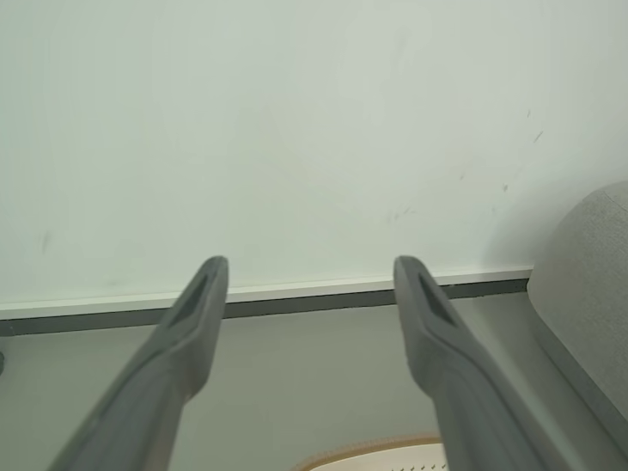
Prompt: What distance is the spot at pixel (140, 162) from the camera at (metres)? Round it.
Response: 0.59m

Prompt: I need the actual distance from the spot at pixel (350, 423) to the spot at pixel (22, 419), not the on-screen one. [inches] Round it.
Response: 19in

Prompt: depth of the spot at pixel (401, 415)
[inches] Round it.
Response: 25in

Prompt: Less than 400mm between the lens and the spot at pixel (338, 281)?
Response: No

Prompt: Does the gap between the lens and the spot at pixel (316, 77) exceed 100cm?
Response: No

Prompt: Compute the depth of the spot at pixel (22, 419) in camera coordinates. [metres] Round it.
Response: 0.58m

